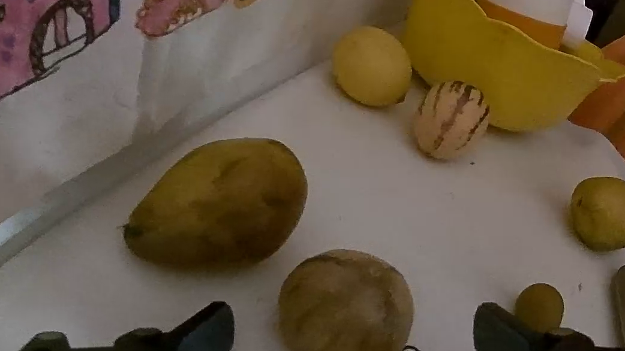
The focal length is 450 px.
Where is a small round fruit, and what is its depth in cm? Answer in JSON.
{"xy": [371, 62], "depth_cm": 29.2}
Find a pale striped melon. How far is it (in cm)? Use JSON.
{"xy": [454, 111], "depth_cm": 27.5}
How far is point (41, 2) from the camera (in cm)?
9.5
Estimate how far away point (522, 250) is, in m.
0.268
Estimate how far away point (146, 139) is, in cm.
19.0
